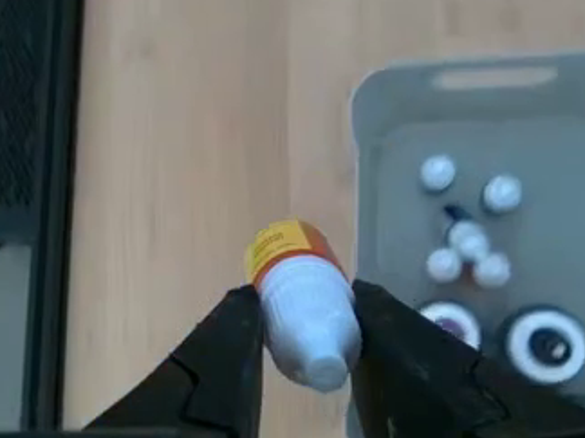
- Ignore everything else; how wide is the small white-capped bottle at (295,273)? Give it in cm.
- 1.5 centimeters
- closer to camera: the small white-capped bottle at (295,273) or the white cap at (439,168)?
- the small white-capped bottle
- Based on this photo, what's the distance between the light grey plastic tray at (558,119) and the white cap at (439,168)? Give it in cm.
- 7.0 centimeters
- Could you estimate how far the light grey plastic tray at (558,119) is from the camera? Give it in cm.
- 32.3 centimeters
